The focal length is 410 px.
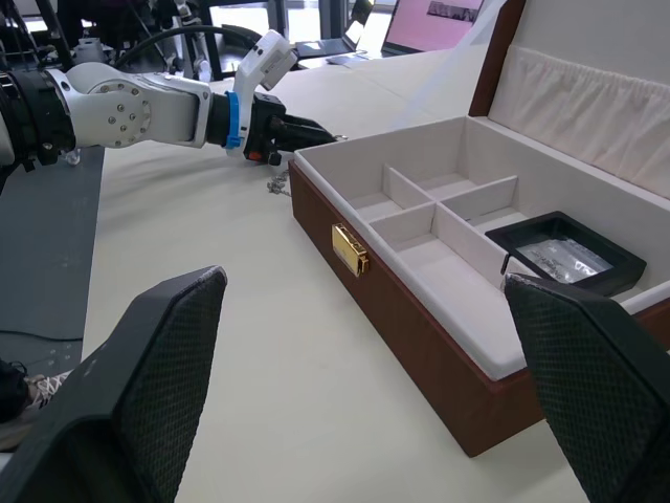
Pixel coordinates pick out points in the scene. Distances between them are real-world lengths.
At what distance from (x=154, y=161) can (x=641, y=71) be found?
0.428m

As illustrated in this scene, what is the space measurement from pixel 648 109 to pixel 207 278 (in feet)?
0.953

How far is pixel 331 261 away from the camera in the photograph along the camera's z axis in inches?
10.95

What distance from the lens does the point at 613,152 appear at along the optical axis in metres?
0.269

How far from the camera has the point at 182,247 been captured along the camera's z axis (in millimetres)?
311

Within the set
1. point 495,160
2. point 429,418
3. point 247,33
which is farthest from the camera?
point 247,33

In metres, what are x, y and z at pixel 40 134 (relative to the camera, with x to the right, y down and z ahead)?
(-0.217, -0.089, 0.299)

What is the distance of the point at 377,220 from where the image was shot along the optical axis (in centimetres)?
27.5

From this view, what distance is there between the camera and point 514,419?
17.2cm

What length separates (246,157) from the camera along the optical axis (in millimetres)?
406

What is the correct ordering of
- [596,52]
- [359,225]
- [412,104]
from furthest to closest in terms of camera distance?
[412,104] > [596,52] > [359,225]

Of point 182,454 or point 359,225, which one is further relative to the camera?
point 359,225

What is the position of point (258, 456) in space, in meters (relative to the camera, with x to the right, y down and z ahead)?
(-0.033, 0.091, 0.183)

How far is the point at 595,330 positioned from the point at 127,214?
1.195ft

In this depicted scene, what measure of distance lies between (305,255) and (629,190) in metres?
0.214

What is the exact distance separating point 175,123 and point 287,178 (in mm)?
112

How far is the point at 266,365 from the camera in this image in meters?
0.223

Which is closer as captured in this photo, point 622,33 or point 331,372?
point 331,372

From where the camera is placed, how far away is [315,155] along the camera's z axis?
312 millimetres

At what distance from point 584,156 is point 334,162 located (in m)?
0.182

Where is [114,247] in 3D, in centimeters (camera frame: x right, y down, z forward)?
(-16.9, -0.4, 31.4)

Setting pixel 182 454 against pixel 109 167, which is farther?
pixel 109 167

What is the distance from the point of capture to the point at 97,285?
11.01 inches
